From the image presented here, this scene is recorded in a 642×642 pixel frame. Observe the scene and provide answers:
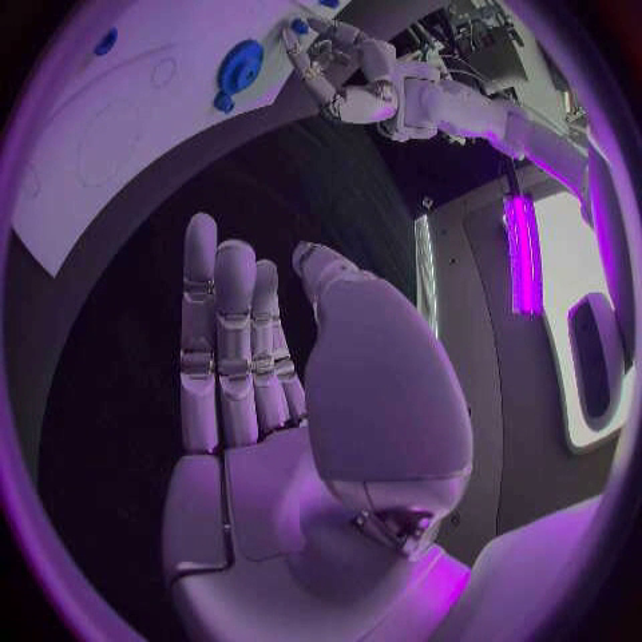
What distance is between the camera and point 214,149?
0.224 metres

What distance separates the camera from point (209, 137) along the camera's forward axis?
0.614 ft

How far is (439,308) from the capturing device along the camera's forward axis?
6.232 ft

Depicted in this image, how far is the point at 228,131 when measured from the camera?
21.7cm
